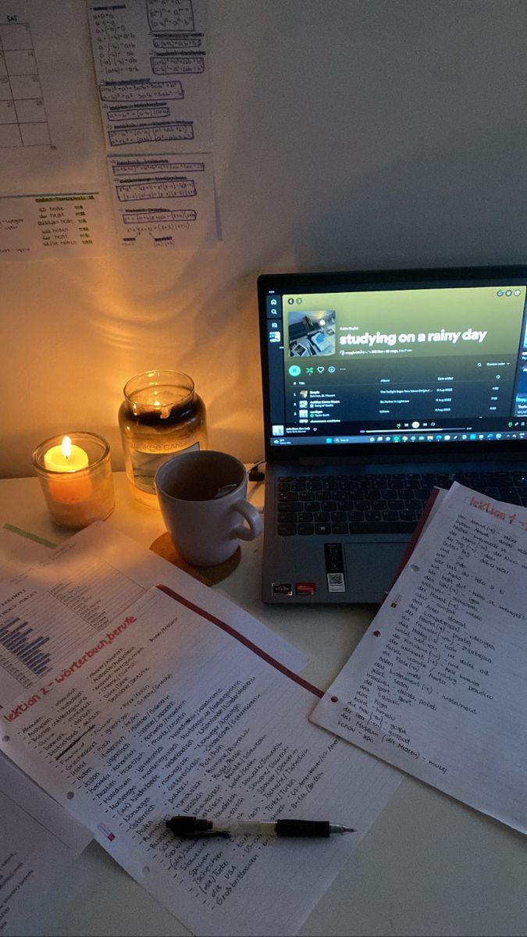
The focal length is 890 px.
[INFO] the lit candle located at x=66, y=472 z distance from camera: 0.844 meters.
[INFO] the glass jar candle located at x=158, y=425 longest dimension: 0.133 meters.
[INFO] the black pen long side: 0.130 meters.
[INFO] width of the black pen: 0.010 meters.
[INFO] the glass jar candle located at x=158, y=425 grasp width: 0.091 meters.
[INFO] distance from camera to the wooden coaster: 0.817 meters.
